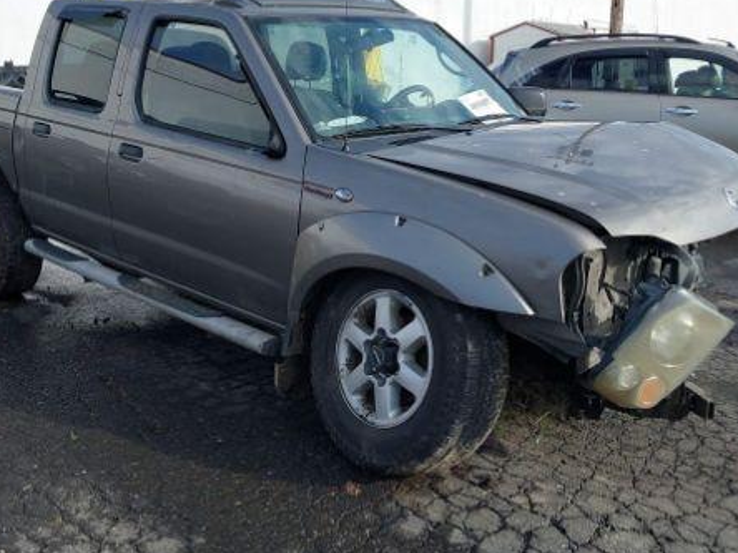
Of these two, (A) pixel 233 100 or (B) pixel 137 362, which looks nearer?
(A) pixel 233 100

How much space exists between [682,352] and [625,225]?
50 centimetres

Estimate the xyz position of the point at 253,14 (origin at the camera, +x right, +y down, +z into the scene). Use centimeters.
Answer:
(-52, -118, 385)

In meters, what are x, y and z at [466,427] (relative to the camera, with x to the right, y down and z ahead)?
(0.35, 0.54, 3.17)

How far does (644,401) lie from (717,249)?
5.11 meters

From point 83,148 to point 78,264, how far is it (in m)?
0.63

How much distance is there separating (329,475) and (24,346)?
89.8 inches

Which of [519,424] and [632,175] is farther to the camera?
[519,424]

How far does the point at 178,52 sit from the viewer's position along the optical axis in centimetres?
407

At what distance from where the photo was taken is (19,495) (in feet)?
10.8

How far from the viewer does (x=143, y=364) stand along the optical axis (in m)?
4.60

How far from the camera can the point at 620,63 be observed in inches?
350

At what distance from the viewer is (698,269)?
3.56 m

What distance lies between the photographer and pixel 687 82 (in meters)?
8.58

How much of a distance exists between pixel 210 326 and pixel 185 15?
147 centimetres

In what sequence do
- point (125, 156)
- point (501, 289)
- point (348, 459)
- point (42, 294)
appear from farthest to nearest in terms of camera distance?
1. point (42, 294)
2. point (125, 156)
3. point (348, 459)
4. point (501, 289)

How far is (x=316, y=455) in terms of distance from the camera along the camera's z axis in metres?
3.64

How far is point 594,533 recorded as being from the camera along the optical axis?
3.14 meters

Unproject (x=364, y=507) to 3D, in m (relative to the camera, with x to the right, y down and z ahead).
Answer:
(-0.02, 0.85, 3.26)

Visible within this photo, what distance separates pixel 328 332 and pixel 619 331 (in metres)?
1.09

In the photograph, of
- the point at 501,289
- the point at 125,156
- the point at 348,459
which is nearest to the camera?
the point at 501,289

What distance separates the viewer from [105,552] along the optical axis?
2949 mm
